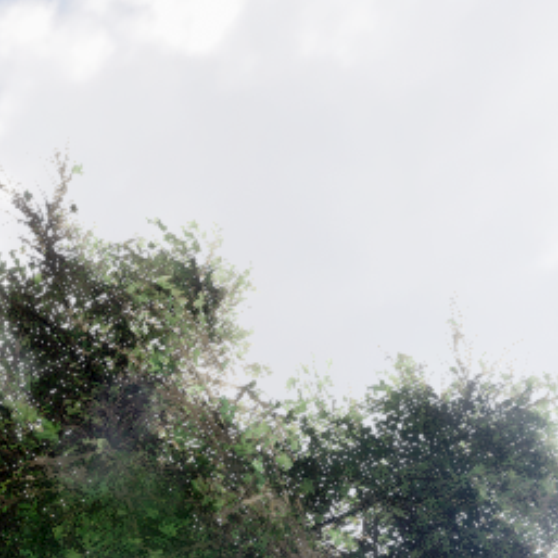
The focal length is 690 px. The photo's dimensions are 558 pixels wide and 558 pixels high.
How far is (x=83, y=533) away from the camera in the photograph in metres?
1.97

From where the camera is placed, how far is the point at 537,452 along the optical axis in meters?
5.35

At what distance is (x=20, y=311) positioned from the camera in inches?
161

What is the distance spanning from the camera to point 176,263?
5973mm

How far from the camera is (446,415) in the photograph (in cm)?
513

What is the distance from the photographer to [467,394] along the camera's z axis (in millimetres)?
5159
